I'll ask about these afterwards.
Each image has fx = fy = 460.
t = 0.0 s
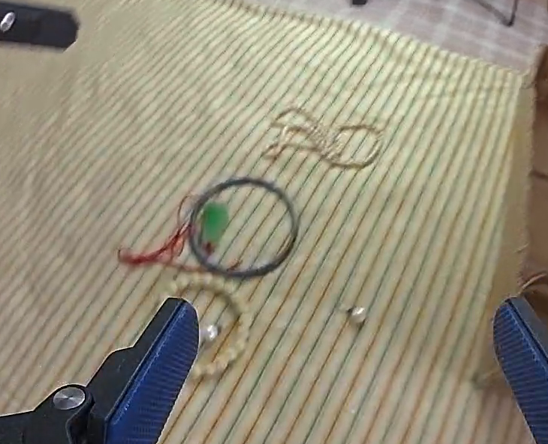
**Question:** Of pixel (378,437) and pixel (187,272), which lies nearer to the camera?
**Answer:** pixel (378,437)

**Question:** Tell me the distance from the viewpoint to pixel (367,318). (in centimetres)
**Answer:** 25.8 cm

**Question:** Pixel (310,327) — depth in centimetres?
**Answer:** 25.8 cm

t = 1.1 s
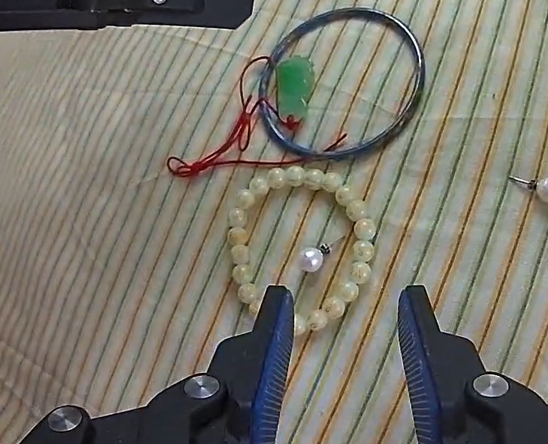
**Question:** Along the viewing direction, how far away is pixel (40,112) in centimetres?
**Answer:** 26.6 cm

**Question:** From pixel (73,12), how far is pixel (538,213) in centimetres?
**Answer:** 14.7 cm

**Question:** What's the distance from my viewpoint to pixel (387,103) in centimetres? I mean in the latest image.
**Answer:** 16.6 cm

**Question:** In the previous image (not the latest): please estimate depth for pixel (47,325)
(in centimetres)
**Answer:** 26.4 cm

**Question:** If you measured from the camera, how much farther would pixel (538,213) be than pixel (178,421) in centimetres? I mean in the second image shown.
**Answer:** 6.3 cm

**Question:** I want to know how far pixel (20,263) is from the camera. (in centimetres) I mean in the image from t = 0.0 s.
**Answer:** 28.7 cm

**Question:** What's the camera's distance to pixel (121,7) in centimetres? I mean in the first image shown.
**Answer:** 43.1 cm

